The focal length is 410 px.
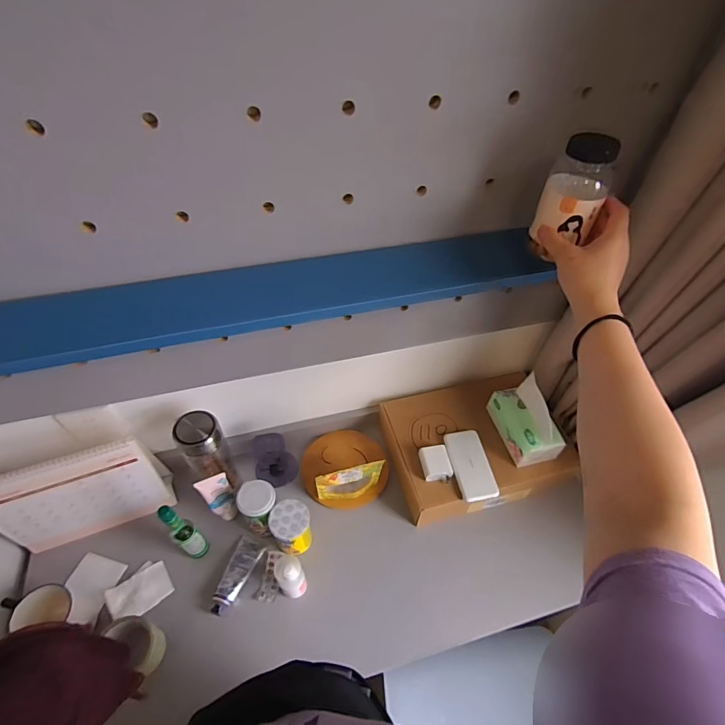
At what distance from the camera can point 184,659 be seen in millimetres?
685

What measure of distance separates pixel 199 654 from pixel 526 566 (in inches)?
25.50

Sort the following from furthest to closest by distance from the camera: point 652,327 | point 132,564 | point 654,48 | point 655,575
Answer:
point 132,564 > point 652,327 > point 654,48 > point 655,575

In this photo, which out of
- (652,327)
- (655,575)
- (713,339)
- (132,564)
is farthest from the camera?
(132,564)

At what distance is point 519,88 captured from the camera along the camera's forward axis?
0.50 m

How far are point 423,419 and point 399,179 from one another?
485 mm

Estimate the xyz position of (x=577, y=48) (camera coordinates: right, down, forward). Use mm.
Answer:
(242, -348, 488)

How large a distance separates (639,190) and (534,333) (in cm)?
34.7

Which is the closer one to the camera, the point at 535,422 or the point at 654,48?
the point at 654,48

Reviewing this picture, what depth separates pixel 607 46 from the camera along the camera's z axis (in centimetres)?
49.6

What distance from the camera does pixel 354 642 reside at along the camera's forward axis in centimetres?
81.6

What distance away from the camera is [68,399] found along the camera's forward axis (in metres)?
0.83

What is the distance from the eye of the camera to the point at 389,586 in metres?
0.85

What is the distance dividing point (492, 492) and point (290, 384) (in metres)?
0.47

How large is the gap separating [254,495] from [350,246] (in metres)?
0.46

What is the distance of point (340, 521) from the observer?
2.759 ft

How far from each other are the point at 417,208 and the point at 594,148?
0.21 metres

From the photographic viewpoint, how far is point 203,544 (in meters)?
0.73

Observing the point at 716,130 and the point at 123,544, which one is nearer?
the point at 716,130

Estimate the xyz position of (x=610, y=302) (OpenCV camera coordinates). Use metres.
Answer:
(0.271, -0.063, 0.452)

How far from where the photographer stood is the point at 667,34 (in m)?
0.50

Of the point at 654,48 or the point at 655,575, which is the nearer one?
the point at 655,575

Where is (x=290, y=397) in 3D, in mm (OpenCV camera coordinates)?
(-158, 82, 913)
